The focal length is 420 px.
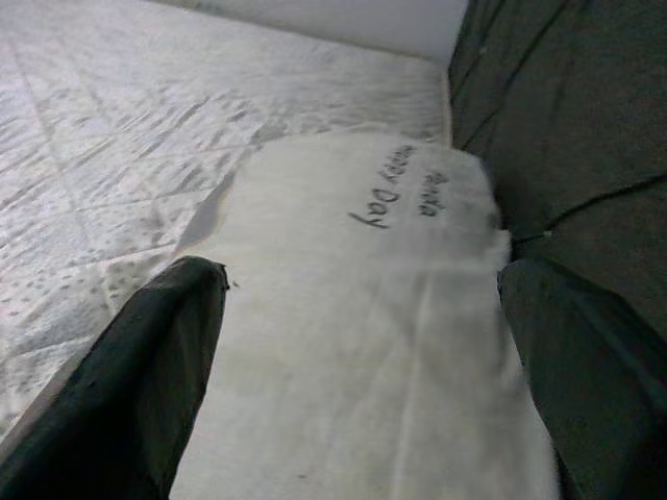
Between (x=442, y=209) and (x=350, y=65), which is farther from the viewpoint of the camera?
(x=350, y=65)

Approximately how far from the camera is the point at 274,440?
212 millimetres

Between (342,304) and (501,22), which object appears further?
(501,22)

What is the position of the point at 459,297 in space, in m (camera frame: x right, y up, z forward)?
(0.086, -0.034, 0.292)

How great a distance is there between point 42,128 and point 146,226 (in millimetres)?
309

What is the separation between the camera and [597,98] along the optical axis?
31.0cm

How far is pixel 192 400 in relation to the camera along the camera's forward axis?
0.267ft

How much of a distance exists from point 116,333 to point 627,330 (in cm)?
8.0

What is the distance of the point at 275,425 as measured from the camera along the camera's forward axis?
21.7 centimetres

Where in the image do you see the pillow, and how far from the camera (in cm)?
(364,259), 29.9 cm

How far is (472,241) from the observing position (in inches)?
13.77

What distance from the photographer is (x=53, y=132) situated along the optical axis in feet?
2.221

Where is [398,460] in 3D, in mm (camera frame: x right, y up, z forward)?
(32, -103, 205)

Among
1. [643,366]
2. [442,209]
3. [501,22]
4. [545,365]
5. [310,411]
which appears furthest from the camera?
[501,22]

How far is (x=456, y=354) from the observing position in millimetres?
259

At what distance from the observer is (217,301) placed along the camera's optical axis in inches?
3.80

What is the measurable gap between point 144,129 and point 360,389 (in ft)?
2.151

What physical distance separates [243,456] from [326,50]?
1.097 metres
